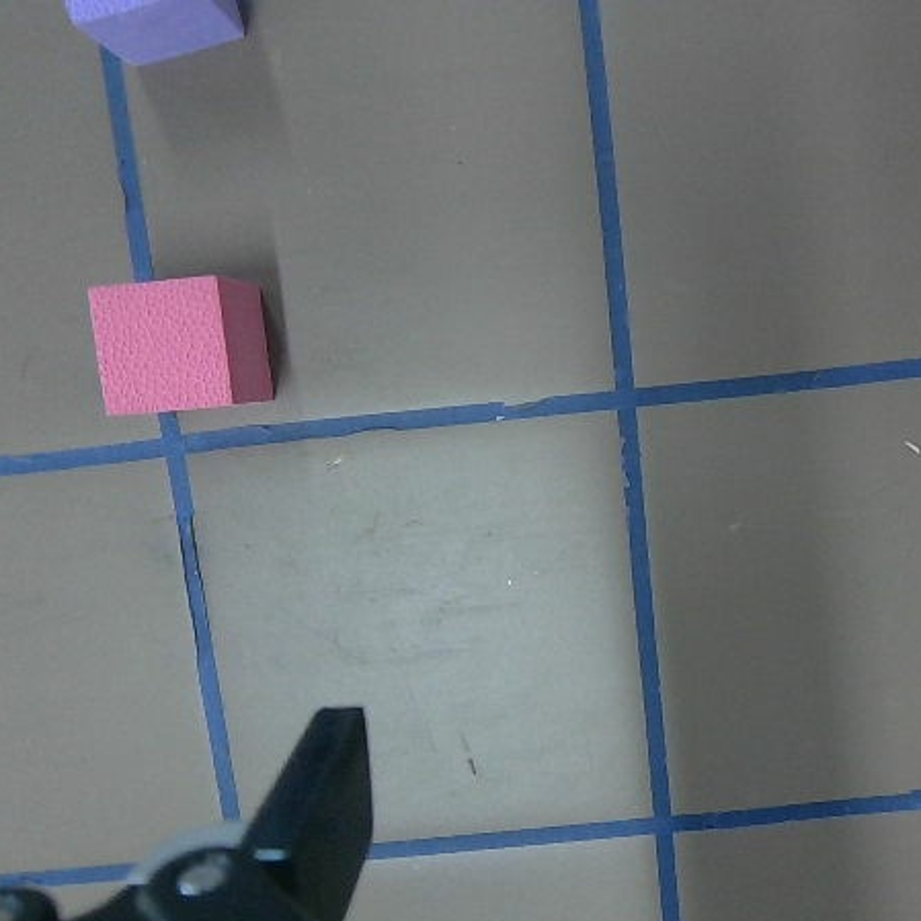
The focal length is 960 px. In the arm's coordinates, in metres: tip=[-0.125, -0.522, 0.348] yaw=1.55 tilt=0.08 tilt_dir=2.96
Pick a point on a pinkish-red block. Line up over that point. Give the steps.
Pinkish-red block: at (181, 343)
Where the gripper would land: (616, 478)
Error right in the image: about -0.199 m
Error up in the image: about 0.071 m
Image right, in the arm's axes = (cos(yaw), sin(yaw)) = (cos(1.55), sin(1.55)) = (0.021, 1.000)
Image up, in the arm's axes = (-sin(yaw), cos(yaw)) = (-1.000, 0.021)
Move = error right * image right + error up * image up = -0.199 * (0.021, 1.000) + 0.071 * (-1.000, 0.021) = (-0.075, -0.198) m
Goal = tip + move = (-0.125, -0.522) + (-0.075, -0.198) = (-0.200, -0.720) m
Distance to move = sqrt((-0.075)^2 + (-0.198)^2) = 0.212 m
Lined up to begin with (within 0.02 m)? 0.212 >= 0.02, so no
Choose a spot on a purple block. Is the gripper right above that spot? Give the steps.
Purple block: at (144, 31)
Where the gripper would land: (616, 478)
Error right in the image: about -0.217 m
Error up in the image: about 0.215 m
Image right, in the arm's axes = (cos(yaw), sin(yaw)) = (cos(1.55), sin(1.55)) = (0.021, 1.000)
Image up, in the arm's axes = (-sin(yaw), cos(yaw)) = (-1.000, 0.021)
Move = error right * image right + error up * image up = -0.217 * (0.021, 1.000) + 0.215 * (-1.000, 0.021) = (-0.220, -0.212) m
Goal = tip + move = (-0.125, -0.522) + (-0.220, -0.212) = (-0.345, -0.734) m
Distance to move = sqrt((-0.220)^2 + (-0.212)^2) = 0.306 m
Lined up (within 0.02 m)? 0.306 >= 0.02, so no
